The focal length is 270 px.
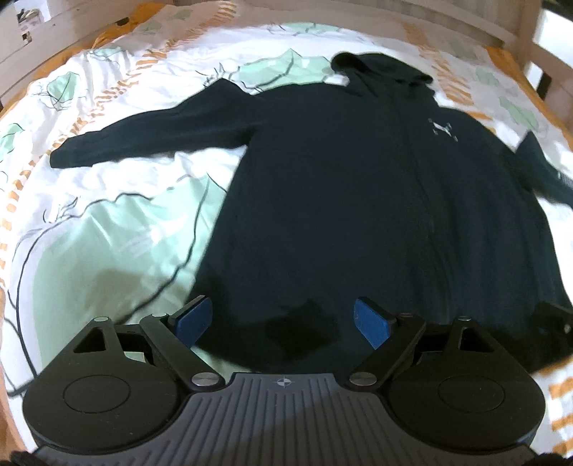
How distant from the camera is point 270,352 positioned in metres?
0.18

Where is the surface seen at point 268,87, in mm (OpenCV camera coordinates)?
(-30, -283, 434)

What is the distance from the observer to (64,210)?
0.22 m

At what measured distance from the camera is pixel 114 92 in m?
0.48

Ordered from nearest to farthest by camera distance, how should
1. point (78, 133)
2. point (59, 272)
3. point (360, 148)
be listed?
point (59, 272), point (360, 148), point (78, 133)

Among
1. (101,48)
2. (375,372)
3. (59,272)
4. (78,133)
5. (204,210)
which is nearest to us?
(375,372)

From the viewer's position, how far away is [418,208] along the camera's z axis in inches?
10.16

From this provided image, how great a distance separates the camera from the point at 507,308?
0.19 meters

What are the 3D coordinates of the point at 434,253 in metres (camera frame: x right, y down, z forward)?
(0.143, 0.013, 0.224)

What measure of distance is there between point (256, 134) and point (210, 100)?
0.10 m

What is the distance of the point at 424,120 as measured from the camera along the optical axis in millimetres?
358

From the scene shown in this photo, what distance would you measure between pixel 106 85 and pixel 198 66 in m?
0.27

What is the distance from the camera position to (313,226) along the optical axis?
0.23 metres

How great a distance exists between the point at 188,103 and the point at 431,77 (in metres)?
0.49

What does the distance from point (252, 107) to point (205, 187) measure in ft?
0.47

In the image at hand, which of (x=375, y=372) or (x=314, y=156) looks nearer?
(x=375, y=372)

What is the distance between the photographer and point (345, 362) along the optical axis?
0.567 ft

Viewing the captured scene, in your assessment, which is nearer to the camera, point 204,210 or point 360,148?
point 204,210

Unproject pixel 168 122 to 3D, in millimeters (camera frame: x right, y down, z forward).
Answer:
(-159, -162, 317)

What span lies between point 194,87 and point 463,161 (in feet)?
1.63

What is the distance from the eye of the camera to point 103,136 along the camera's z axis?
1.069ft

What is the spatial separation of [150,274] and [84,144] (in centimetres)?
31.0

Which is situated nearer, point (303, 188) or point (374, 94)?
point (303, 188)
